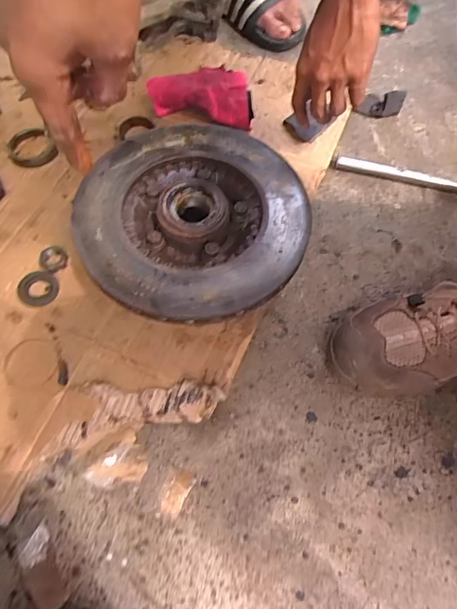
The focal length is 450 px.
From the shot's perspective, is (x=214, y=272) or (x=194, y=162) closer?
(x=214, y=272)

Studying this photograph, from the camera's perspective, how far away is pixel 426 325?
443mm

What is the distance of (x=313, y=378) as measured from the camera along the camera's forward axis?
1.587ft

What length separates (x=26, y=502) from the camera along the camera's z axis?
418mm

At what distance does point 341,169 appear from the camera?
0.615 m

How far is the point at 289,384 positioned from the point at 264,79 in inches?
18.52

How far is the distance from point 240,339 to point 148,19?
0.506 m

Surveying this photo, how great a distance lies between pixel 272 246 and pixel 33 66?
265mm

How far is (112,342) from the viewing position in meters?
0.485

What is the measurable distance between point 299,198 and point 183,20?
1.470 feet

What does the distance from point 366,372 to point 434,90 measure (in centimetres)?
50.7

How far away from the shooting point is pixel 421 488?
0.435m

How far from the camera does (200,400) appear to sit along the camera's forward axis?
0.456m

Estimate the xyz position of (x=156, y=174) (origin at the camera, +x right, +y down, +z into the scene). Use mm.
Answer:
(-82, -148, 506)

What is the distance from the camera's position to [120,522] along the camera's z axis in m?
0.416

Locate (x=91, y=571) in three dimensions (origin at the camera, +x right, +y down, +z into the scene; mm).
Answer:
(-122, 238, 396)

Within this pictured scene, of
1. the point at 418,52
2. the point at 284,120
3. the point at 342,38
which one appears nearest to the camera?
the point at 342,38

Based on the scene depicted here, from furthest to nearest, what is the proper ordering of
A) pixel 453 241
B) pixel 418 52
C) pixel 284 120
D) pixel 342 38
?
pixel 418 52 → pixel 284 120 → pixel 453 241 → pixel 342 38

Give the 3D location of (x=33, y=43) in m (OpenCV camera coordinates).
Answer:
(-0.106, -0.142, 0.242)

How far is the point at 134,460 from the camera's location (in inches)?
17.27

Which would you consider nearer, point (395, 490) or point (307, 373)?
point (395, 490)

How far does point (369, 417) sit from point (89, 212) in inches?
14.23

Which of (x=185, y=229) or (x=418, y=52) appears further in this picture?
(x=418, y=52)
